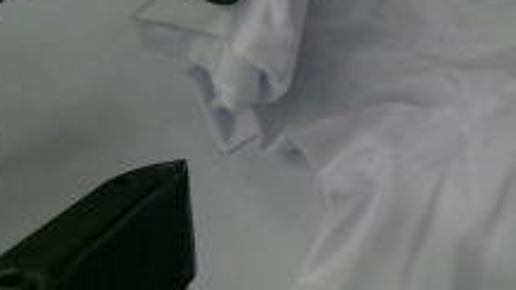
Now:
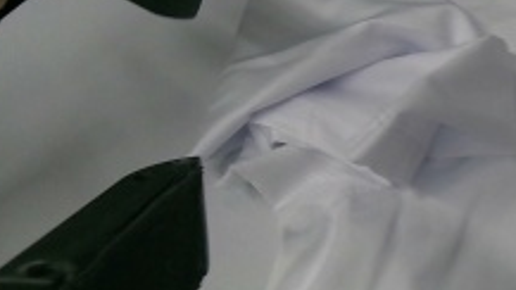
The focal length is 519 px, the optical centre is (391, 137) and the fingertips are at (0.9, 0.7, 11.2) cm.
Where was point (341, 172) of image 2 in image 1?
[386, 138]
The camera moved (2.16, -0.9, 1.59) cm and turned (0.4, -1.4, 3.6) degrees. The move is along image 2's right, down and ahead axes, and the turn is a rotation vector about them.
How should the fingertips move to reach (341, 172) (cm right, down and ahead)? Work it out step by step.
Match in image 1: (386, 138)
Lens distortion: small
Corrected for the turn = (386, 138) rotated by (-0.4, 1.4, -3.6) degrees = (399, 142)
Shift in x = 399 - 341 = 58 px
Pixels from centre = 399 - 391 = 8 px
Depth = (focal length * move right - pixels from centre * move ahead) / shift = (519 * 2.16 - 8 * 1.59) / 58 = (1121.04 - 12.72) / 58 = 1108.32 / 58 = 19.1 cm
Right of the camera = (x - centre x) * depth / focal length = (341 - 391) * 19.1 / 519 = -1.8 cm
Down from the camera = (y - centre y) * depth / focal length = (172 - 137) * 19.1 / 519 = 1.3 cm
Offset = (right, down, depth) - fingertips = (-1.8, 1.3, 19.1) - (0.9, 0.7, 11.2) = (-2.7, 0.6, 7.9) cm
Between the fingers? no
